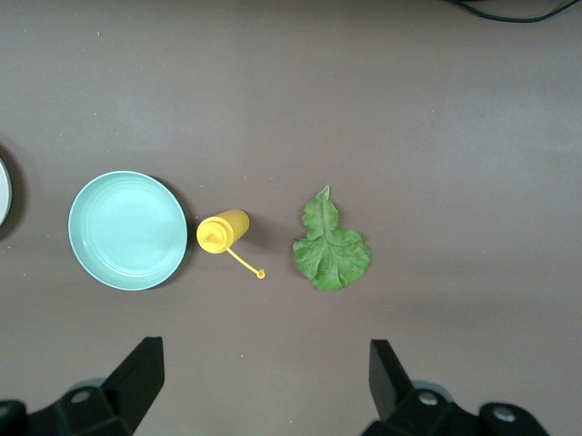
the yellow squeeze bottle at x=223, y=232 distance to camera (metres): 0.438
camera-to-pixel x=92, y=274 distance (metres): 0.584
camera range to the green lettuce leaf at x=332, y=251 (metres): 0.575
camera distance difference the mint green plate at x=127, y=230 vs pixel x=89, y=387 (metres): 0.480
